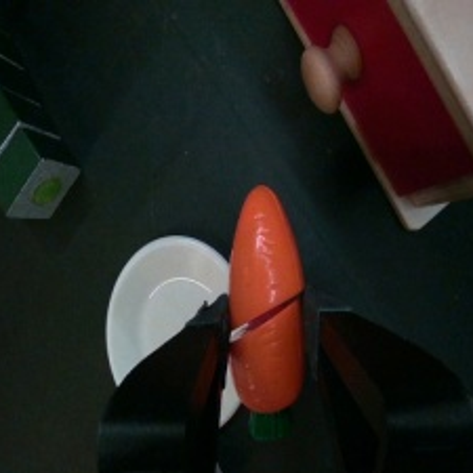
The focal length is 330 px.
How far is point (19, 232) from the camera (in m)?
0.314
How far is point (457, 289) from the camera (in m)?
0.247
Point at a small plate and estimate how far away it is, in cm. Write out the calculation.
Location: (162, 286)
Edges: (107, 335), (210, 248)
Span in pixels = √((210 - 107)² + (335 - 248)²) = 135 px
Actual span ≈ 10.4 cm
Distance = focal length · actual span / span in pixels = 330 · 10.4 / 135 = 25.4 cm
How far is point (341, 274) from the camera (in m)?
0.263
